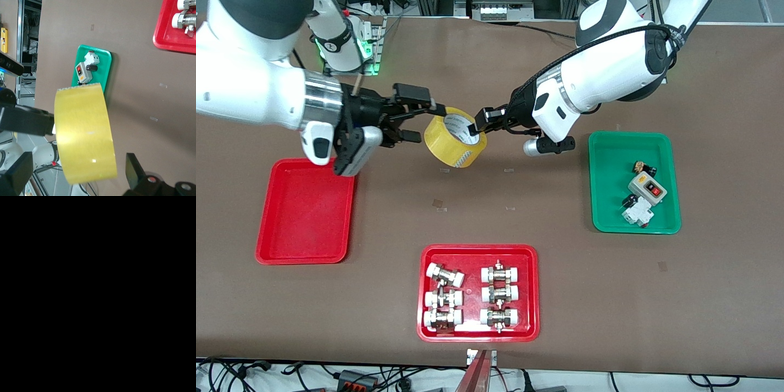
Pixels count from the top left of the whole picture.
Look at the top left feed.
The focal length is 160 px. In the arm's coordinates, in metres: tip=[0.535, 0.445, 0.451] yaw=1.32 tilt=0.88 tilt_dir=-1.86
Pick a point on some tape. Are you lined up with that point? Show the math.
Tape: at (84, 130)
Where the gripper would land, going straight down: (80, 156)
Offset right in the picture: about 0.014 m
Offset up in the picture: about 0.030 m
Picture right, in the arm's axes = (cos(yaw), sin(yaw)) = (cos(1.32), sin(1.32)) = (0.248, 0.969)
Picture up, in the arm's axes = (-sin(yaw), cos(yaw)) = (-0.969, 0.248)
Move = offset right * picture right + offset up * picture up = 0.014 * (0.248, 0.969) + 0.030 * (-0.969, 0.248) = (-0.026, 0.021) m
Target = tip + move = (0.535, 0.445) + (-0.026, 0.021) = (0.509, 0.466) m
Distance to move = sqrt((-0.026)^2 + 0.021^2) = 0.033 m
Lined up (within 0.02 m)? 0.033 >= 0.02, so no
